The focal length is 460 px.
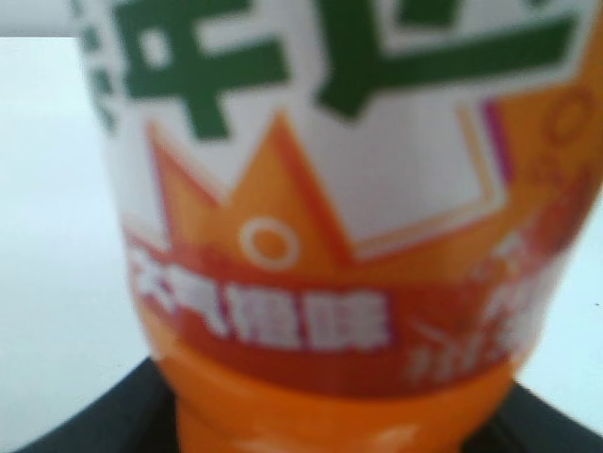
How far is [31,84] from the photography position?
1.192ft

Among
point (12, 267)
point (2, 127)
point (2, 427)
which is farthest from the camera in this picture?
point (2, 127)

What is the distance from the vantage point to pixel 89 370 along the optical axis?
0.526ft

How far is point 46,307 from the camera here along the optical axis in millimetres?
182

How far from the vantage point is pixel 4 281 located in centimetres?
19.2

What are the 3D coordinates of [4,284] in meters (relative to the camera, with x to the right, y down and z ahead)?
(-0.121, 0.030, 0.191)

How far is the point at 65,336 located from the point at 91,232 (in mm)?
62

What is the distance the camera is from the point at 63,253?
20.8cm

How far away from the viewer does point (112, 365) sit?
16.2 cm

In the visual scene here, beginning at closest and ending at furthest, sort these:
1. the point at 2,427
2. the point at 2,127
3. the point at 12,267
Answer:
the point at 2,427 → the point at 12,267 → the point at 2,127

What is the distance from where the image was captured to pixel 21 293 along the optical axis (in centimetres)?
18.7

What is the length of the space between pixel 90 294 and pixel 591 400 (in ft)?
0.614

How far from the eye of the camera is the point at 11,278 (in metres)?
0.194

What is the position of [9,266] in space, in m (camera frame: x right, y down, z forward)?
(-0.124, 0.024, 0.200)

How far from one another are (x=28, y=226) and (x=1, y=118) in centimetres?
13.6

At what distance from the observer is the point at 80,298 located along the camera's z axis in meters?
0.187

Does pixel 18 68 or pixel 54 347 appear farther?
pixel 18 68

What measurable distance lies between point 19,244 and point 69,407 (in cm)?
9.4

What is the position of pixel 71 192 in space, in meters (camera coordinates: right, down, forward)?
(-0.121, -0.010, 0.246)

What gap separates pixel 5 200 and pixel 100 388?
134 millimetres

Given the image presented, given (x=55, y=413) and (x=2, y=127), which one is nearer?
(x=55, y=413)

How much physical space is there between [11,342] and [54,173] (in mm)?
120
